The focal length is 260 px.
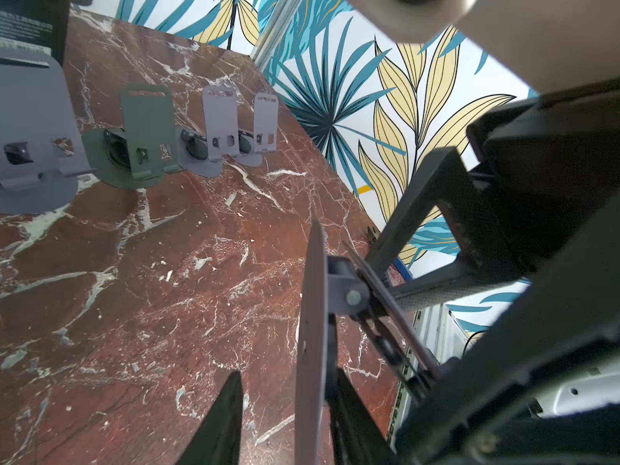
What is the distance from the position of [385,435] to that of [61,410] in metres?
0.352

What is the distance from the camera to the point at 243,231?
0.355 metres

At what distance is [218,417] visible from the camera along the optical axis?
6.9 cm

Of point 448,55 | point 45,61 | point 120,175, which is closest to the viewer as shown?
point 45,61

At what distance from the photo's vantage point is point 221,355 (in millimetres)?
254

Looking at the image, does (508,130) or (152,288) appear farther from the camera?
(152,288)

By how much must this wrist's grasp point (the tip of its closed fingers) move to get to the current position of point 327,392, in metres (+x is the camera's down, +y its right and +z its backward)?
(-0.012, 0.013, 0.028)

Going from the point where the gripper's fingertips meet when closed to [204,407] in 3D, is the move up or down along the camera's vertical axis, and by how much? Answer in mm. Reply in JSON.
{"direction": "down", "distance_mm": 94}

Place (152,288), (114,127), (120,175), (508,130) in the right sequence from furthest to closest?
(114,127) → (120,175) → (152,288) → (508,130)

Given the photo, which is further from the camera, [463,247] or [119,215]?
[119,215]

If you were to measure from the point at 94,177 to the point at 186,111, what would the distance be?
0.197 meters

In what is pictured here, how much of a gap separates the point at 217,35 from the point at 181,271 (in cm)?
55.6

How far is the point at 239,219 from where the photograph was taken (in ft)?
1.185

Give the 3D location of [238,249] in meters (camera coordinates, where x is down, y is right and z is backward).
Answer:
(0.021, -0.095, -0.334)

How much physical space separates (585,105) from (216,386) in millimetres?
282

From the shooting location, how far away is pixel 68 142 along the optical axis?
0.650ft

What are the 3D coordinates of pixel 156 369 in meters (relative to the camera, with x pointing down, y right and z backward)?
(0.109, -0.131, -0.211)

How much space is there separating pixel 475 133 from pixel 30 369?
11.66 inches

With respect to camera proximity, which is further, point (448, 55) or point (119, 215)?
point (448, 55)

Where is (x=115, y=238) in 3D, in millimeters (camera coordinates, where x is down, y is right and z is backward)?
(6, -189, -237)

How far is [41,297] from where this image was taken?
181 millimetres

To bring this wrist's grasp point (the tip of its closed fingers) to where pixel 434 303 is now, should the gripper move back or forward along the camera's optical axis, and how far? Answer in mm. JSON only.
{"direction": "forward", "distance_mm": 34}

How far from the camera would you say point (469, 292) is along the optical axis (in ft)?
0.421

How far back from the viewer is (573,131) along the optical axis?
0.244ft

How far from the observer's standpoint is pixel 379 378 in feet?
1.297

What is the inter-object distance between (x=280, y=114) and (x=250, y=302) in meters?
0.466

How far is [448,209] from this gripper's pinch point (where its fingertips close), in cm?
9.3
